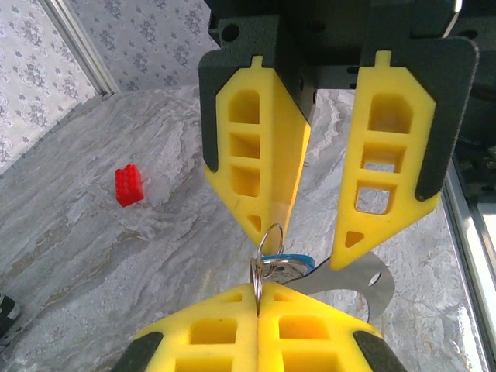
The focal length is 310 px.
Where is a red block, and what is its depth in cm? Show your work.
Pixel: (128, 177)
Edge pixels: (116, 187), (141, 183)
Size in the image = sqrt((141 - 116)^2 + (187 - 183)^2) = 25 px
True size: about 3.5 cm
Distance from the camera = focal length * true size / size in the image = 310 * 3.5 / 25 = 43.4 cm
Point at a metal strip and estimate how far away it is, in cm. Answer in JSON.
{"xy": [57, 15], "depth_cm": 67.6}
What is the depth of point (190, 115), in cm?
55.9
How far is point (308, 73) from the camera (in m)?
0.127
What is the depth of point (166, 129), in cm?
54.5
